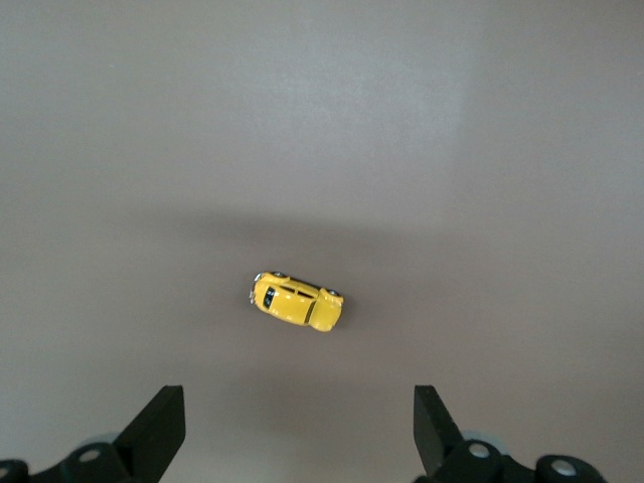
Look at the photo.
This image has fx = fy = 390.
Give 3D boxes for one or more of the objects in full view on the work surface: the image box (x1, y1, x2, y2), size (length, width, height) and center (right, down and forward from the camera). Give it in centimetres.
- yellow toy car: [250, 272, 344, 332], [10.5, 4.7, 3.3], [-3.0, 6.8, 45.8] cm

